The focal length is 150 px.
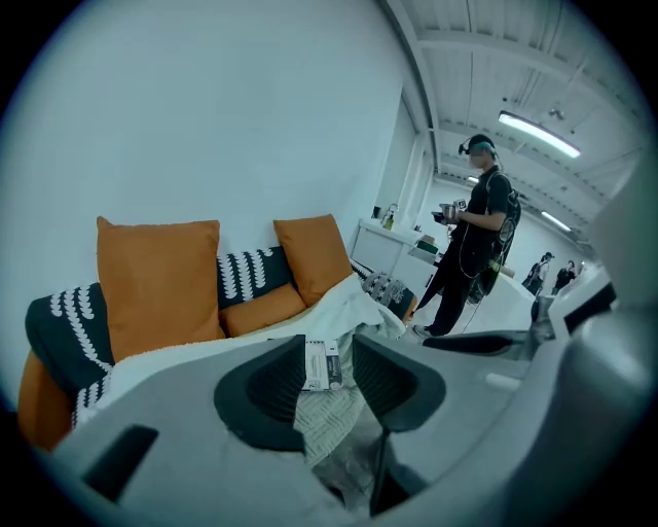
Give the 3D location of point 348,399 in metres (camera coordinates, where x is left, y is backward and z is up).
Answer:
(-0.057, -0.387, -0.438)

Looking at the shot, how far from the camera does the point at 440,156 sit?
314.5cm

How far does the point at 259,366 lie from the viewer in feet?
0.209

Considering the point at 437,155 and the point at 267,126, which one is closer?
the point at 267,126

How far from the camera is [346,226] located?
1.209m

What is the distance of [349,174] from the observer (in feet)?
3.171

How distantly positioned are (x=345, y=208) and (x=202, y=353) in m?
1.107

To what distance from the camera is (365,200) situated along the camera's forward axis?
128.0 centimetres

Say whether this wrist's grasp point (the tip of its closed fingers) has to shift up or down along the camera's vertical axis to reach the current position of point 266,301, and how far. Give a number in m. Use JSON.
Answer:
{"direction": "down", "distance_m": 0.116}

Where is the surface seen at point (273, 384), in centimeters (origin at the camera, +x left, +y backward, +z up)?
(3.1, -7.0, -6.9)

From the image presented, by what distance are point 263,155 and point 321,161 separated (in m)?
0.336

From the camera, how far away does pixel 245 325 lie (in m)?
0.487

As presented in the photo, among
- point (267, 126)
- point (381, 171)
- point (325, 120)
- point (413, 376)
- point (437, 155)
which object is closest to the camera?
point (413, 376)

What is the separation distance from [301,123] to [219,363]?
2.746 feet

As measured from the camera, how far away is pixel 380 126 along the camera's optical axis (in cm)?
100.7

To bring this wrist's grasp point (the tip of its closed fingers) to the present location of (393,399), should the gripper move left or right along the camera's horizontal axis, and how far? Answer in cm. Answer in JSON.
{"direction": "right", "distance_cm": 2.7}

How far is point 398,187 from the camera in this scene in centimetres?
237.1

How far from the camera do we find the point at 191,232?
0.343 metres

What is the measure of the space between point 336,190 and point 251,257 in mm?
658

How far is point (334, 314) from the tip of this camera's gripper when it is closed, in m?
0.595

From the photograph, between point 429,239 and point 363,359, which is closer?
point 363,359

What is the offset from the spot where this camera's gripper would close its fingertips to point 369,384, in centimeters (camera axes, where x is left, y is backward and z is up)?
(-1.9, 2.4, -3.0)

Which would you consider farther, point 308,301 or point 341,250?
point 341,250

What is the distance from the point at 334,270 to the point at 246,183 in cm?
55.8

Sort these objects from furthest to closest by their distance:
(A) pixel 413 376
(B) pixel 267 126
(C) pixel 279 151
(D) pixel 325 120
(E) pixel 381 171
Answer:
(E) pixel 381 171
(D) pixel 325 120
(C) pixel 279 151
(B) pixel 267 126
(A) pixel 413 376

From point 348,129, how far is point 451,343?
1.101 meters

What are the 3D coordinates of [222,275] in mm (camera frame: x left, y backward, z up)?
(400, -511, -57)
